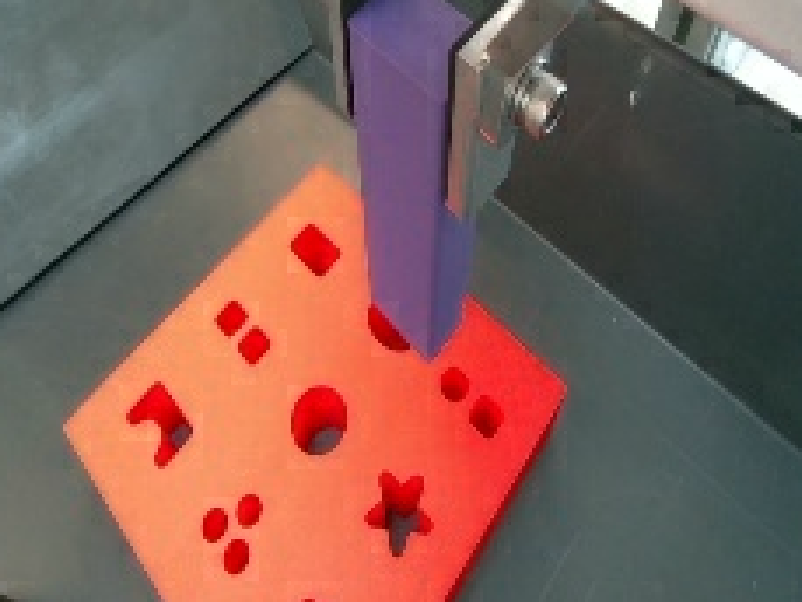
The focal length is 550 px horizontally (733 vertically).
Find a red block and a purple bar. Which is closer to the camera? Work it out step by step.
Red block: at (267, 456), depth ≈ 33.0 cm
Purple bar: at (401, 40), depth ≈ 12.7 cm
Comparison: 12.7 < 33.0
Closer: purple bar
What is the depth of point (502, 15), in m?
0.111
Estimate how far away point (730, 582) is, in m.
0.334
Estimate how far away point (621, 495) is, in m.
0.361
